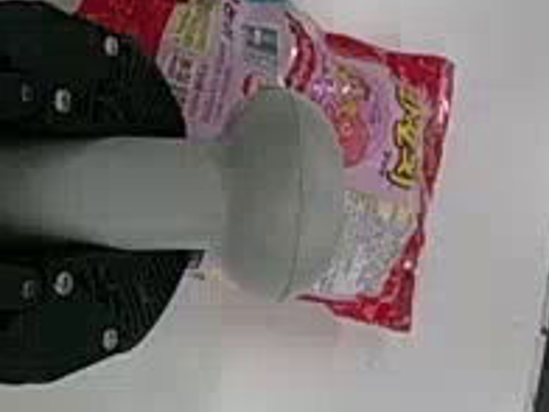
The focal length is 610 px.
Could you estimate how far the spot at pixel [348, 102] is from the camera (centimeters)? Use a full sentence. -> The distance from the camera to the spot at pixel [348, 102] is 31.0cm.
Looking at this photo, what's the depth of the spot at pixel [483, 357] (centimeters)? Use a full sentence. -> From the viewpoint of this photo, the spot at pixel [483, 357] is 48.7cm away.
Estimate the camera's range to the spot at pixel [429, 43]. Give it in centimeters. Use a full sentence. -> The distance between the camera and the spot at pixel [429, 43] comes out to 43.0cm.
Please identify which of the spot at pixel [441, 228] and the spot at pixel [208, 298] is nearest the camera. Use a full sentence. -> Of the spot at pixel [441, 228] and the spot at pixel [208, 298], the camera is closer to the spot at pixel [208, 298].
